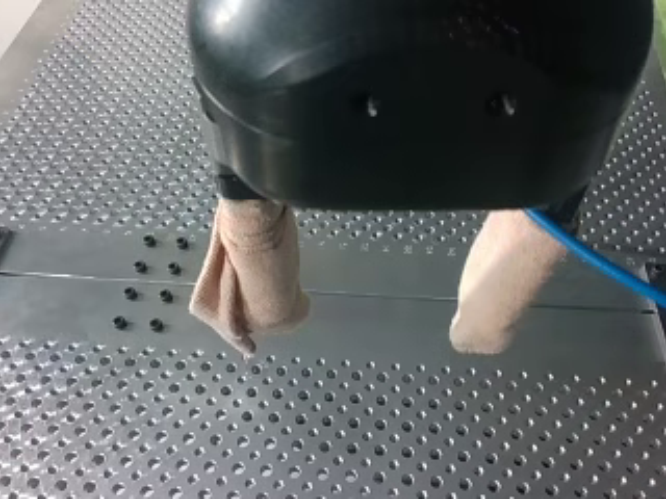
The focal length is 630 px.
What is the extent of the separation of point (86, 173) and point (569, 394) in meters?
0.501

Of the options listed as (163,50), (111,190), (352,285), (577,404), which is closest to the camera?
(577,404)

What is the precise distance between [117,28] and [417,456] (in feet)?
2.178

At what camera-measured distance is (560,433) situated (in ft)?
1.524

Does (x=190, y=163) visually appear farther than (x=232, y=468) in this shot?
Yes

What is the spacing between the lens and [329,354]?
1.674 feet

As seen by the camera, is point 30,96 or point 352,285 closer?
point 352,285

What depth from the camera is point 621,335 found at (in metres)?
0.520

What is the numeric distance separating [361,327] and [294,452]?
12.0cm

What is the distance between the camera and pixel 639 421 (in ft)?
1.543

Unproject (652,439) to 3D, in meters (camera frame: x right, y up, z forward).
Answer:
(0.236, -0.141, 0.460)

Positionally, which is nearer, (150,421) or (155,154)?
(150,421)

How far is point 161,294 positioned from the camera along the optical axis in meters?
0.551

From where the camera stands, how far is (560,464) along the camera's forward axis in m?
0.448

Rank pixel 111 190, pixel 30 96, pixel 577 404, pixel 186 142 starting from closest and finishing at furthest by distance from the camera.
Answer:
pixel 577 404, pixel 111 190, pixel 186 142, pixel 30 96

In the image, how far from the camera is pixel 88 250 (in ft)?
1.917

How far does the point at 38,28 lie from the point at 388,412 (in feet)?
2.230

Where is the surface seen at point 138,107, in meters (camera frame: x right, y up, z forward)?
(-0.218, 0.160, 0.724)

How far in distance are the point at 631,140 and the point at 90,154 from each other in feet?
1.887

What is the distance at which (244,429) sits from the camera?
468 mm

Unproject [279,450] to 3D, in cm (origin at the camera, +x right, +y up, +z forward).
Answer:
(-3.9, -14.6, 45.7)

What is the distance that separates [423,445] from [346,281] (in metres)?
0.163

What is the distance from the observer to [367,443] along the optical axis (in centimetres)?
46.0
